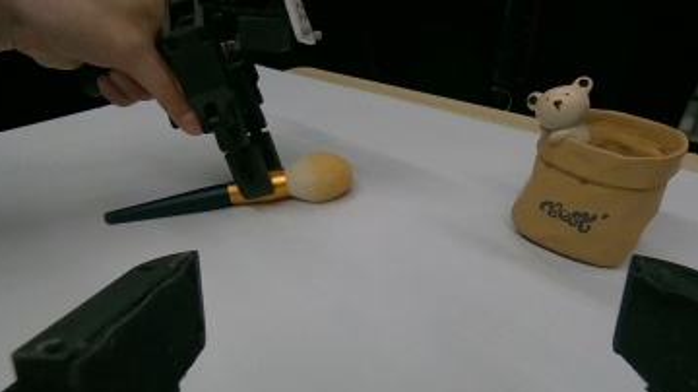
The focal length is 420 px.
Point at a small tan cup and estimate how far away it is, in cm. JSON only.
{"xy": [588, 204], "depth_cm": 24.3}
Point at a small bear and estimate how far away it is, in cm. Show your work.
Location: (559, 105)
Opposite edges: (560, 86), (560, 140)
Apparent size = 140 - 86 = 54 px
Actual size ≈ 3.0 cm
Distance = focal length × actual size / apparent size = 420 × 3.0 / 54 = 23.3 cm
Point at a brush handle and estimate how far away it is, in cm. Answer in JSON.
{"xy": [204, 198], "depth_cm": 32.4}
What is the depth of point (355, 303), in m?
0.244
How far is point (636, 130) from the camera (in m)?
0.265
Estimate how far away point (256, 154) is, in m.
0.308
